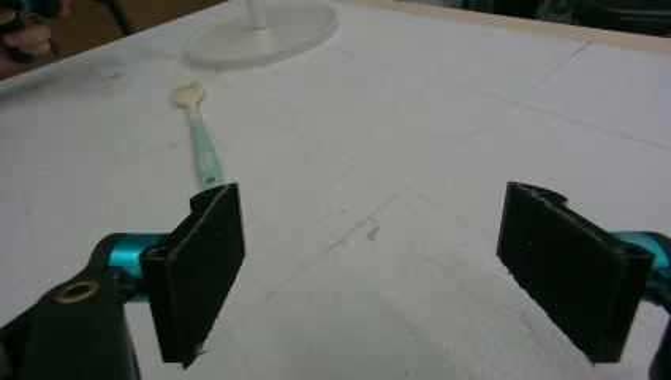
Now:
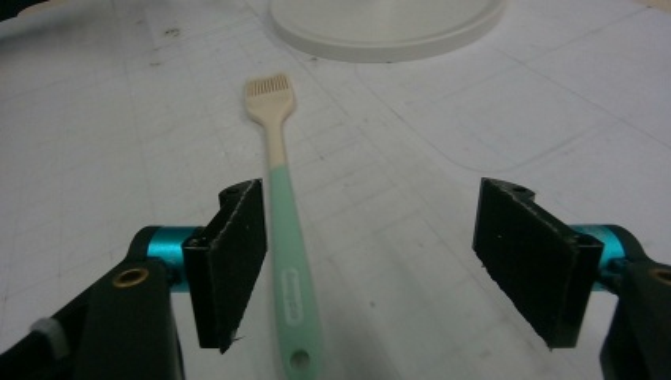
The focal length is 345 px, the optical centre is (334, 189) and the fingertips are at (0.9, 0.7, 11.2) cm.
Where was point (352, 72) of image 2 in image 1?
[242, 74]
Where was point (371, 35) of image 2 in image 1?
[252, 51]
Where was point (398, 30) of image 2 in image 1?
[270, 46]
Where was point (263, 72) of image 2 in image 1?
[183, 83]
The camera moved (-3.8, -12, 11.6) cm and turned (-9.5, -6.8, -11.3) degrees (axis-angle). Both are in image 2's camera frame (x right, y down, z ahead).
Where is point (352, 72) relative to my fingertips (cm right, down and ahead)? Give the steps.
Match in image 1: (242, 74)
Lens distortion: small
Without the rotation = (242, 74) rotated by (9.5, 6.8, 11.3) degrees = (310, -3)
Shift in y = -3 - 72 = -75 px
Pixels from centre = -3 - 189 = -192 px
Depth = (focal length * move down - pixels from centre * move ahead) / shift = (345 * (-12) - (-192) * 11.6) / (-75) = (-4140 - (-2227.2)) / (-75) = -1912.8 / (-75) = 25.5 cm
Right of the camera = (x - centre x) * depth / focal length = (352 - 334) * 25.5 / 345 = 1.3 cm
Down from the camera = (y - centre y) * depth / focal length = (72 - 189) * 25.5 / 345 = -8.6 cm
From the fingertips = (right, down, depth) - fingertips = (1.3, -8.6, 25.5) - (0.9, 0.7, 11.2) = (0.4, -9.3, 14.3) cm
Between the fingers? no
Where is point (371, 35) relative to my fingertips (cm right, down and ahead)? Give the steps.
Match in image 1: (252, 51)
Lens distortion: small
Without the rotation = (252, 51) rotated by (9.5, 6.8, 11.3) degrees = (325, -28)
Shift in y = -28 - 35 = -63 px
Pixels from centre = -28 - 189 = -217 px
Depth = (focal length * move down - pixels from centre * move ahead) / shift = (345 * (-12) - (-217) * 11.6) / (-63) = (-4140 - (-2517.2)) / (-63) = -1622.8 / (-63) = 25.8 cm
Right of the camera = (x - centre x) * depth / focal length = (371 - 334) * 25.8 / 345 = 2.8 cm
Down from the camera = (y - centre y) * depth / focal length = (35 - 189) * 25.8 / 345 = -11.5 cm
From the fingertips = (right, down, depth) - fingertips = (2.8, -11.5, 25.8) - (0.9, 0.7, 11.2) = (1.9, -12.2, 14.6) cm
Between the fingers? no
